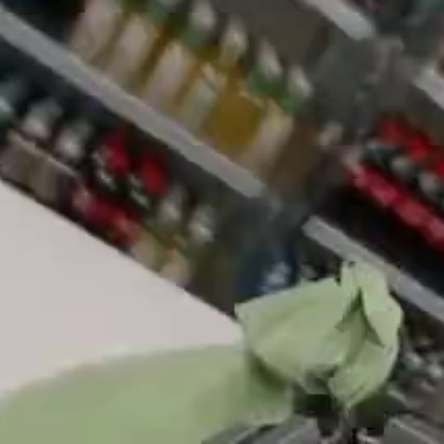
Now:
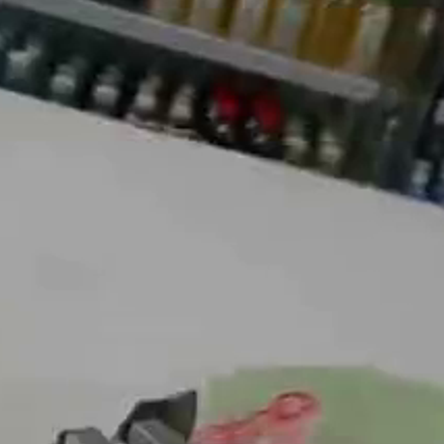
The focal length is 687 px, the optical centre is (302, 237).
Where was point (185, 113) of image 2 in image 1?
[72, 150]
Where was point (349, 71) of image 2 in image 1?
[241, 164]
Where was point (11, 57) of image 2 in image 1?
out of view
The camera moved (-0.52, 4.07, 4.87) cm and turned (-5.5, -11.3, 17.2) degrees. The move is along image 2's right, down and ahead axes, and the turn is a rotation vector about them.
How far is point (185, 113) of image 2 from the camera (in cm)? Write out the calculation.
Match in image 1: (72, 150)
Lens distortion: small
With the camera's turn undone = (72, 150) rotated by (5.5, 11.3, -17.2) degrees = (187, 139)
Parallax in y = 139 - 113 = 26 px
Pixels from centre = 139 - 237 = -98 px
Depth = (focal length * move down - pixels from centre * move ahead) / parallax = (687 * 4.07 - (-98) * 4.87) / 26 = (2796.09 - (-477.26)) / 26 = 3273.35 / 26 = 125.9 cm
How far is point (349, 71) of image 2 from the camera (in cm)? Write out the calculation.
Match in image 1: (241, 164)
Lens distortion: small
With the camera's turn undone = (241, 164) rotated by (5.5, 11.3, -17.2) degrees = (346, 99)
Parallax in y = 99 - 71 = 28 px
Pixels from centre = 99 - 237 = -138 px
Depth = (focal length * move down - pixels from centre * move ahead) / parallax = (687 * 4.07 - (-138) * 4.87) / 28 = (2796.09 - (-672.06)) / 28 = 3468.15 / 28 = 123.9 cm
